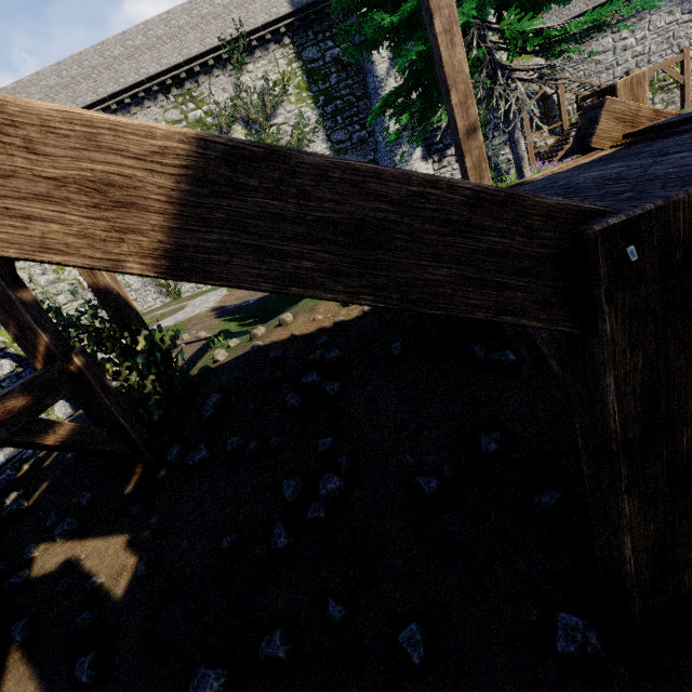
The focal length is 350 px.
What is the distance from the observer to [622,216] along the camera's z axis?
1263 mm

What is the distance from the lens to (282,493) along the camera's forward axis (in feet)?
13.1

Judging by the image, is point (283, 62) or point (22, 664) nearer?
point (22, 664)

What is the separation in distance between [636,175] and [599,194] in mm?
322

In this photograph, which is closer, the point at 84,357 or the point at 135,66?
the point at 84,357

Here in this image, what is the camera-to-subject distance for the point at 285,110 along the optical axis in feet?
77.7

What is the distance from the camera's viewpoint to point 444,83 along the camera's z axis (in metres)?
4.93

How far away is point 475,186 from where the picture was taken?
50.2 inches

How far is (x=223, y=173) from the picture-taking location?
3.92 ft

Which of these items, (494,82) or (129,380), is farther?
(494,82)

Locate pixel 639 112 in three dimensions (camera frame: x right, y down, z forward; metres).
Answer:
(3.36, -2.67, 3.96)

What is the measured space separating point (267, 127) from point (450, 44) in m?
23.2

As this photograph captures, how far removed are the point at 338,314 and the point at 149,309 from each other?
86.9 ft

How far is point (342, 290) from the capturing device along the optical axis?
1370 millimetres

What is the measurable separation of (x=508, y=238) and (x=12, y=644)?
6061 mm

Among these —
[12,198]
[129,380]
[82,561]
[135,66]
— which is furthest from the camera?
[135,66]

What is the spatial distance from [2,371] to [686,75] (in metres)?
32.8

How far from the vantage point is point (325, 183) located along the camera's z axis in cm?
123

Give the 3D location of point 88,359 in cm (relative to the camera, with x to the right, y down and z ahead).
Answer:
(-356, 19, 478)

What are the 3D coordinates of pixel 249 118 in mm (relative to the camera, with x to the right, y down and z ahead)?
(-6525, -15346, 23328)

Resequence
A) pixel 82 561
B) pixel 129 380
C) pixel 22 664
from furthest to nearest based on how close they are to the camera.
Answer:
pixel 129 380 → pixel 82 561 → pixel 22 664

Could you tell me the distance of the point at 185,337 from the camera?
12.1 m

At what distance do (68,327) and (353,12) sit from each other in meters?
8.37
